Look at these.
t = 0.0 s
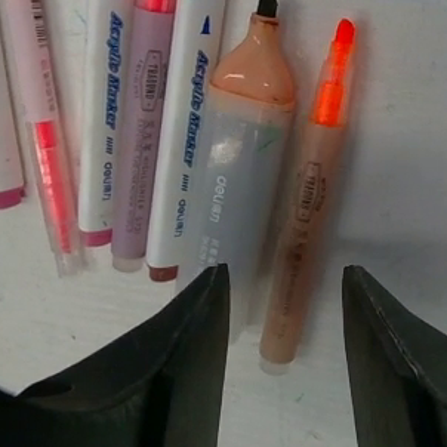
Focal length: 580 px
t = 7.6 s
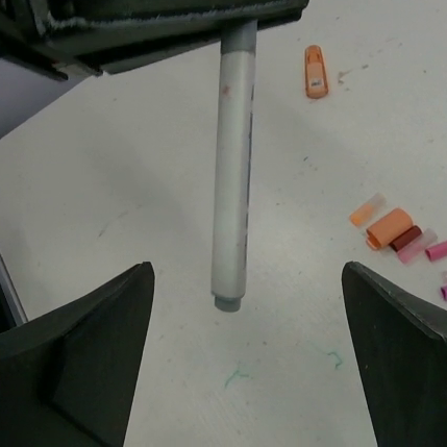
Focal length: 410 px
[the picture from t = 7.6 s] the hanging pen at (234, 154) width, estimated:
0.01 meters
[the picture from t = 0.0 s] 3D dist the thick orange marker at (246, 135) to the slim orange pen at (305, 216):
0.03 meters
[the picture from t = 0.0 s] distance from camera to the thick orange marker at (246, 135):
0.15 meters
